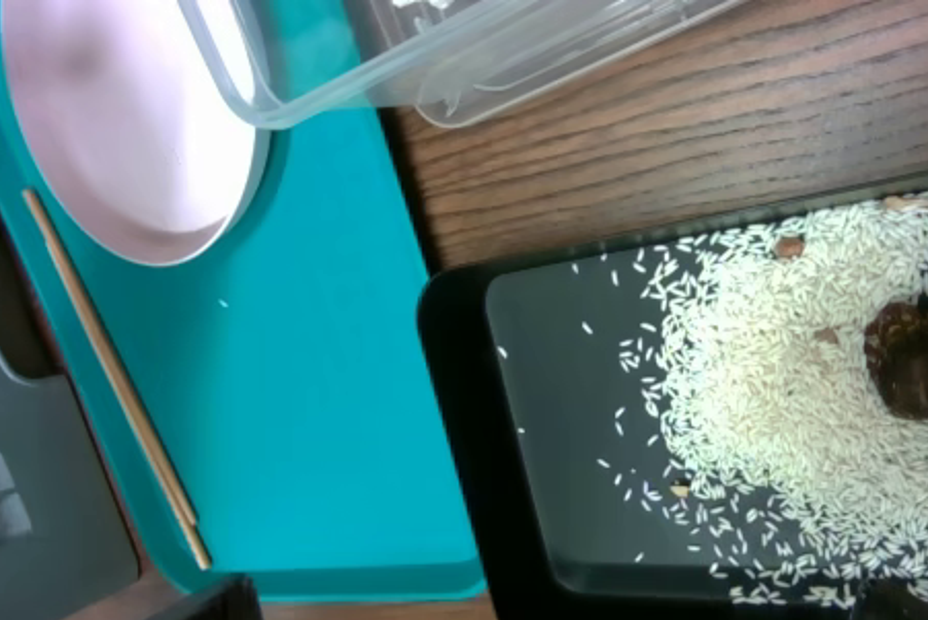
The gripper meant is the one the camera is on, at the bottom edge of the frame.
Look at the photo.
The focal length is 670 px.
the white plate near <149, 155> alignment move from the tool axis	left: 225 mm / up: 26 mm
tool tip to the teal tray near <280, 380>	329 mm
